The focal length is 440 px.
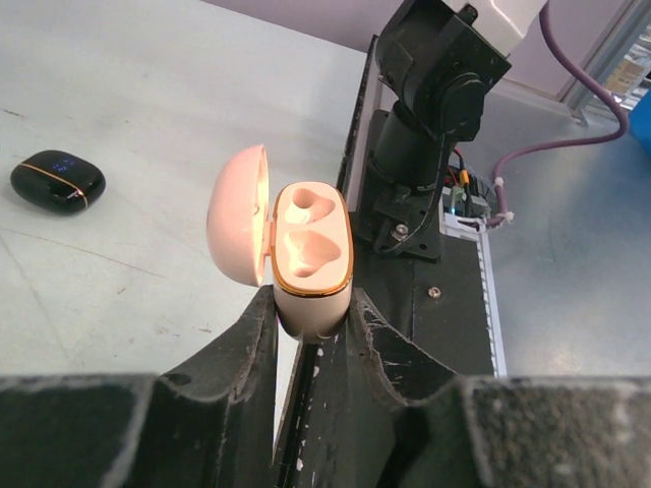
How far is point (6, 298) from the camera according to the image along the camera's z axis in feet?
0.81

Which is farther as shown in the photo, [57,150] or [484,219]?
[484,219]

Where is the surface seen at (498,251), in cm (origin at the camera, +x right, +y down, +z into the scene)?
(15.0, 0.7, 37.9)

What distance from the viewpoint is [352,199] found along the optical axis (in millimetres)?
374

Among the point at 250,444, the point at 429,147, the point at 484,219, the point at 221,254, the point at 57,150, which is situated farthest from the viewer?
the point at 484,219

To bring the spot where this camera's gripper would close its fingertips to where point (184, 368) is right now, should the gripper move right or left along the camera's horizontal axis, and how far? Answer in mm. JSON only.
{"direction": "left", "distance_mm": 24}

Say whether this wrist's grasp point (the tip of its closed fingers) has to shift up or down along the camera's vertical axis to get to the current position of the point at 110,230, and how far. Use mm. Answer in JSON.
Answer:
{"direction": "up", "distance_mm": 27}

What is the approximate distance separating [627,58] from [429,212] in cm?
51.8

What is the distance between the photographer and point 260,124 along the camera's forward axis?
1.388 ft

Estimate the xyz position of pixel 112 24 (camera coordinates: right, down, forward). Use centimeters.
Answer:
(-23.6, -24.3, 47.9)

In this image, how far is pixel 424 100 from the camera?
30.2 cm

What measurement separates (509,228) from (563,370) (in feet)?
0.47

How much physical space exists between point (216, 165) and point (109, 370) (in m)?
0.19

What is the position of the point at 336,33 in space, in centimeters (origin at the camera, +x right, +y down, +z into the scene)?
(1.5, -30.2, 62.5)

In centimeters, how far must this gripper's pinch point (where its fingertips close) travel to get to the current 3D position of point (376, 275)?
17.9

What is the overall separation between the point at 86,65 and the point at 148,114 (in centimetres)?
9.3

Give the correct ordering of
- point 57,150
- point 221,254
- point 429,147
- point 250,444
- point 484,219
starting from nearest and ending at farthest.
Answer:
1. point 250,444
2. point 221,254
3. point 57,150
4. point 429,147
5. point 484,219

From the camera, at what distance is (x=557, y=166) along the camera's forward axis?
19.97 inches

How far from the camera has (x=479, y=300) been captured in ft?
1.09

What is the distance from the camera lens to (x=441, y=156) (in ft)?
1.14

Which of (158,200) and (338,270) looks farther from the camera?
(158,200)

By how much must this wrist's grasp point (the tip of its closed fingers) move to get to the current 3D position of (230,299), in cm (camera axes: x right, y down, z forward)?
(-5.9, 1.8, 13.5)

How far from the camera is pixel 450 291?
0.33 metres

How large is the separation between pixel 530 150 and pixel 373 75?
0.684ft

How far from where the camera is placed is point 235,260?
0.367ft

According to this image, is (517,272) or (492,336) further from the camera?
(517,272)

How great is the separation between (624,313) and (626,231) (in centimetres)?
12.7
